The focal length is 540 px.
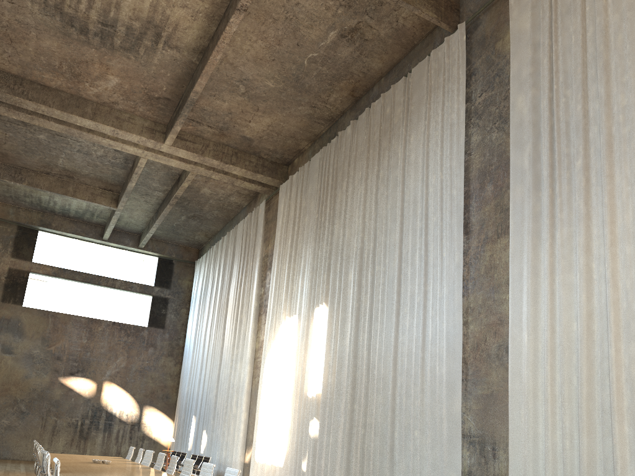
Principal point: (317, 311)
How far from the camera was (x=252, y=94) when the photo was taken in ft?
42.7

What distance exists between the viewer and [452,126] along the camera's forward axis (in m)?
9.21

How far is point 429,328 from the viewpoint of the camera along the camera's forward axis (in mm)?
8774

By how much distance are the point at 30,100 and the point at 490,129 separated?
10840 mm

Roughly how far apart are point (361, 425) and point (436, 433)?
201 cm

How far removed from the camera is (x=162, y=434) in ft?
73.3

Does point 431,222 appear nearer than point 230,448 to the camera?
Yes

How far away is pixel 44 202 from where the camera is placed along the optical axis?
20.4 m

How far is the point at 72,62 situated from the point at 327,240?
7.05 metres

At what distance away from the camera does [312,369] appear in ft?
39.8

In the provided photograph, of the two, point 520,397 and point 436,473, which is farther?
point 436,473

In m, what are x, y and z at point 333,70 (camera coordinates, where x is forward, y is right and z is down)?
(11.96, 0.36, -5.29)

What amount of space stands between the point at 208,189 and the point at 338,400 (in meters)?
10.2

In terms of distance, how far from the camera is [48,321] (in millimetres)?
21045

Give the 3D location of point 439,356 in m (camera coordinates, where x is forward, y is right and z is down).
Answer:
(8.41, 1.89, 0.70)

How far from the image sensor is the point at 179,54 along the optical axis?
11829 mm

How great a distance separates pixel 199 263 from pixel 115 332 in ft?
14.4

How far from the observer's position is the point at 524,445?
6.71 m

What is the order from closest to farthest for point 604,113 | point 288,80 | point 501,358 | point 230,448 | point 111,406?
1. point 604,113
2. point 501,358
3. point 288,80
4. point 230,448
5. point 111,406

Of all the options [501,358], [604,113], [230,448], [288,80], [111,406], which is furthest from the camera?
[111,406]

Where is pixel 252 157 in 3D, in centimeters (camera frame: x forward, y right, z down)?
(1571, -189, -444)

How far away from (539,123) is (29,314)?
767 inches

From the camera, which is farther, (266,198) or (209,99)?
(266,198)
